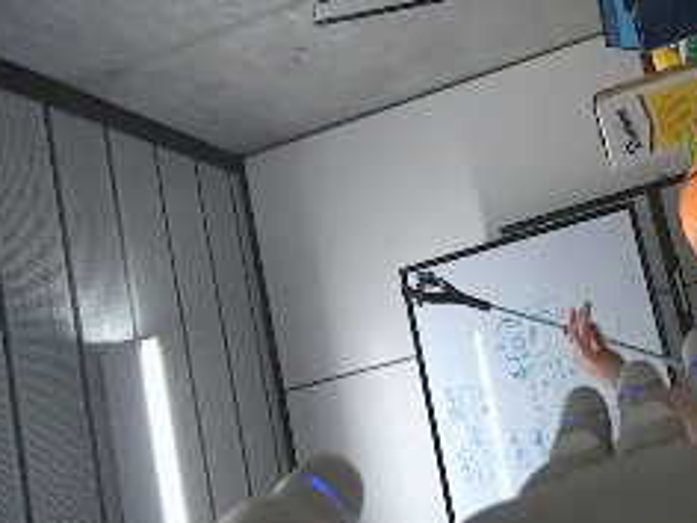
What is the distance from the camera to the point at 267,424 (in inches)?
100.64

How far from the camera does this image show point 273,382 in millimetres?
2653

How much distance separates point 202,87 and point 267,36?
35.0 cm

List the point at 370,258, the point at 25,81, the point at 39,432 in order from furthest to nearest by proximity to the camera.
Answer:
the point at 370,258 > the point at 25,81 > the point at 39,432

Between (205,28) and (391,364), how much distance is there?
4.022 feet

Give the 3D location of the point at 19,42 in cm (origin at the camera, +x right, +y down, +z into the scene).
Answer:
(-78.2, -49.9, 189.8)

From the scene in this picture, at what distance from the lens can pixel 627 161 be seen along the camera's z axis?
838 millimetres

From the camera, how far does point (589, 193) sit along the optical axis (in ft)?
7.280

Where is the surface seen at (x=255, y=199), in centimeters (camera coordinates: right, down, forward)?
(-33.8, -22.8, 281.9)

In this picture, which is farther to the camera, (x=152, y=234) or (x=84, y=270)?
(x=152, y=234)

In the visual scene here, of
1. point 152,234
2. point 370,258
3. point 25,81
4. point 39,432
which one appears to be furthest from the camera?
point 370,258

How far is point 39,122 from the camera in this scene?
6.651ft

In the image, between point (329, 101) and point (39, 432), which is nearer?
point (39, 432)

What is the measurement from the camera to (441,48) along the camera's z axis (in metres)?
2.172

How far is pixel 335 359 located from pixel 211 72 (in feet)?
3.432

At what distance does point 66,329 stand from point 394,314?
1066mm

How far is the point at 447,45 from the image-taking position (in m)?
2.156

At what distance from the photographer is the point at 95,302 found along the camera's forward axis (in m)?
2.035

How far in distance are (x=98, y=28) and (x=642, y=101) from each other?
1495mm

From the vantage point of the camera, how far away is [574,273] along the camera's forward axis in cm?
196.8

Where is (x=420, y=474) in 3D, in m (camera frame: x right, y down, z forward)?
(0.283, 0.728, 2.422)

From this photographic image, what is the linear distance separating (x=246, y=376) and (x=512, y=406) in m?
1.007

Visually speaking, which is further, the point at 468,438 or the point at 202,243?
the point at 202,243
